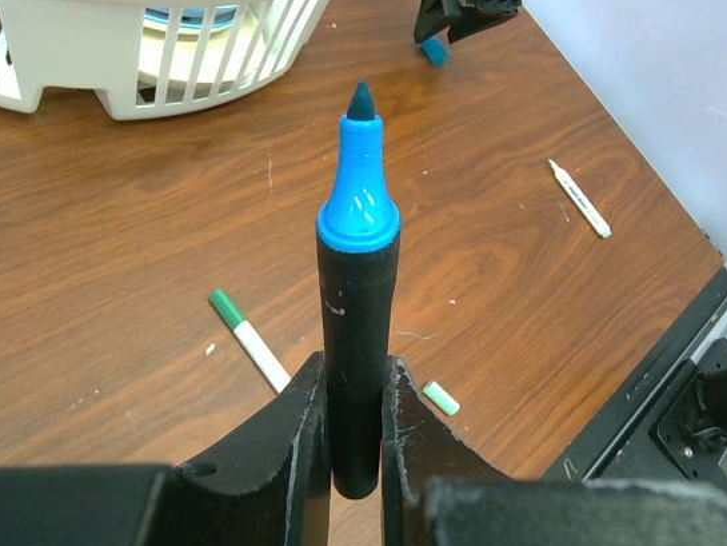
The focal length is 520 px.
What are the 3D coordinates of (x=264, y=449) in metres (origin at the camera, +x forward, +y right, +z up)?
(0.083, -0.016, -0.028)

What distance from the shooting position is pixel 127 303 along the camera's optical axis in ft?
1.166

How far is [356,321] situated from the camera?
4.04 inches

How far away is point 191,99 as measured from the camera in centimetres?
41.0

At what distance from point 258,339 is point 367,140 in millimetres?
296

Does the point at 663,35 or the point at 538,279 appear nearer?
the point at 538,279

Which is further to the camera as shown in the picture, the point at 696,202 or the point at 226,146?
the point at 696,202

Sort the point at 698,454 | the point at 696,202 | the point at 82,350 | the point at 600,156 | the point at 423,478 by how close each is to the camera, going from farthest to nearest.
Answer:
the point at 696,202, the point at 600,156, the point at 698,454, the point at 82,350, the point at 423,478

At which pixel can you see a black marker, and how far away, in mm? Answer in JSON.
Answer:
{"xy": [356, 342], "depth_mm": 106}

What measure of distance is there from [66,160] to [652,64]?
732mm

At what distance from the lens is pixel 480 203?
53.4 centimetres

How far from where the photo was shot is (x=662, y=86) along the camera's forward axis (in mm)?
710

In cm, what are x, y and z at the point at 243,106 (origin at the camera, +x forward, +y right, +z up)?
(46.7, -10.6, 14.8)

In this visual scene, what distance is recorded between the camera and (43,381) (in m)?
0.317

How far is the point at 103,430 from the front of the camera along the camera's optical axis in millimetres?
318

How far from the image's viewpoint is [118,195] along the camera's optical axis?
0.386 meters

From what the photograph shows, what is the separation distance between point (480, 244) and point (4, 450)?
401mm

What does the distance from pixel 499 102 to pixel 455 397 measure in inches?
14.92
